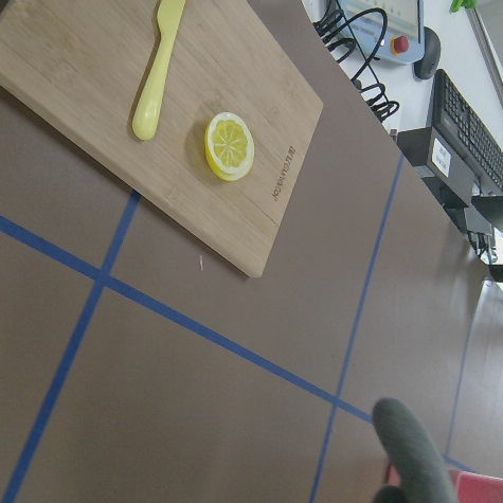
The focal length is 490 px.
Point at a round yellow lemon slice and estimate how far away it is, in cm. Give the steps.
Position in the image: (229, 143)
Edge pixels: (229, 112), (229, 180)
Apparent size = 180 − 112 = 68 px
Real size ≈ 6.3 cm
Distance from the camera = focal length × real size ÷ apparent size = 490 × 6.3 ÷ 68 = 45.4 cm
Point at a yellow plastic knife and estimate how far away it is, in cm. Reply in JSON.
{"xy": [146, 115], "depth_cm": 41.5}
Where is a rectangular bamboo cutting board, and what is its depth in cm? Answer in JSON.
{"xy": [74, 58], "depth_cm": 37.8}
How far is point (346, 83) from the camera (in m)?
0.660
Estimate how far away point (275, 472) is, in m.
0.573
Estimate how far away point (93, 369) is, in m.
0.410
